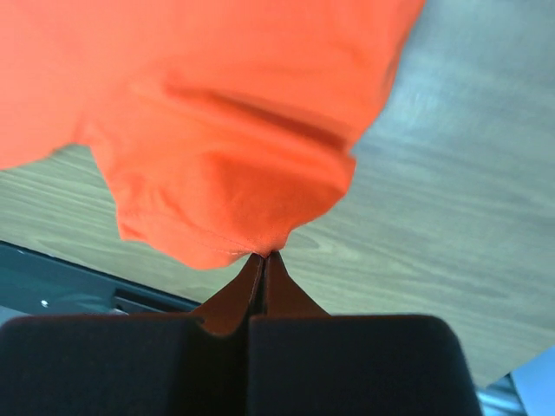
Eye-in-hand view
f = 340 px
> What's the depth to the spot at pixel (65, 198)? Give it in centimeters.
roughly 26.0 cm
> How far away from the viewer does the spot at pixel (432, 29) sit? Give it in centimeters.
roughly 14.4 cm
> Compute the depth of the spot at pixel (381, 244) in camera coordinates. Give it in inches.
roughly 8.9 in
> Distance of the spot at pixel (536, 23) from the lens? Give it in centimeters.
roughly 13.6 cm
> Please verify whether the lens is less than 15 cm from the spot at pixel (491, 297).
no
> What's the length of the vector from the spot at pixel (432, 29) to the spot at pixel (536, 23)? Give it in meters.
roughly 0.039 m
